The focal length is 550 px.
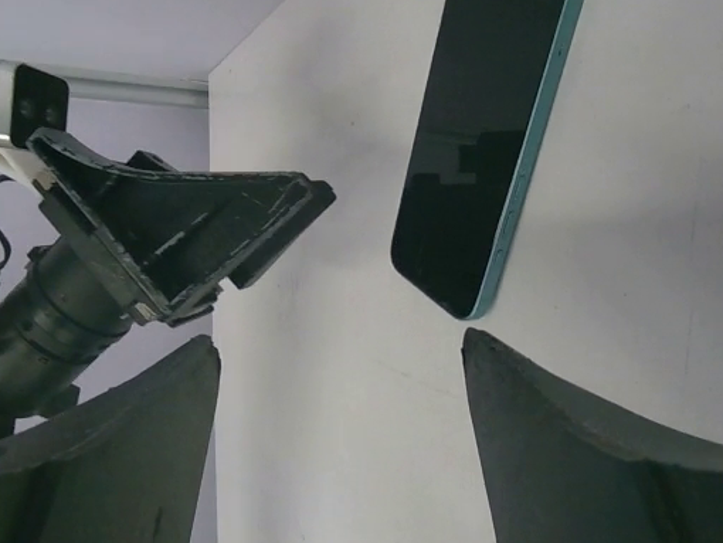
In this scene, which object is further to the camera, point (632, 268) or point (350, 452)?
point (350, 452)

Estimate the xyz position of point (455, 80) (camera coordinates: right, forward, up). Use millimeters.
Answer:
(41, 241, 83)

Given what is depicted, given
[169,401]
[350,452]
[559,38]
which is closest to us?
[169,401]

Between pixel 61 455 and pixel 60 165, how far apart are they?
202 millimetres

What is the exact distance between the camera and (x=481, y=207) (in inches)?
9.04

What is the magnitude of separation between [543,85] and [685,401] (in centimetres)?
11.6

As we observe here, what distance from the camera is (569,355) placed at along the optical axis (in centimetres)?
20.3

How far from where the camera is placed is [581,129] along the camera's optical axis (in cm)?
19.5

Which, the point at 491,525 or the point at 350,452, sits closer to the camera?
the point at 491,525

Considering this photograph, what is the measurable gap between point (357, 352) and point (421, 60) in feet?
0.572

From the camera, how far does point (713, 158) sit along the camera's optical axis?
0.156 m

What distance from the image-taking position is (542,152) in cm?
21.2

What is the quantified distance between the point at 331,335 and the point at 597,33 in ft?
0.826

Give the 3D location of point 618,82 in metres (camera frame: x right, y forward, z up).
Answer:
(0.084, 0.182, 0.061)

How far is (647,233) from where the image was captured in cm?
17.5

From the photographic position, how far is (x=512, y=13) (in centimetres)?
21.1

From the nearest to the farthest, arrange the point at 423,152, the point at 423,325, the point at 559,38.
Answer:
the point at 559,38
the point at 423,152
the point at 423,325

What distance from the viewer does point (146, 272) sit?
0.233m

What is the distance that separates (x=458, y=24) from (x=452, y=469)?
0.204 m

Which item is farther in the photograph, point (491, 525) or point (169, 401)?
point (491, 525)

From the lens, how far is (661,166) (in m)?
0.170

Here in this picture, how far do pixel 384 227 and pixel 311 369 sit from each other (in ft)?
0.494

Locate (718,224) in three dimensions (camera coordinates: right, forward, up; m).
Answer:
(0.100, 0.156, 0.013)
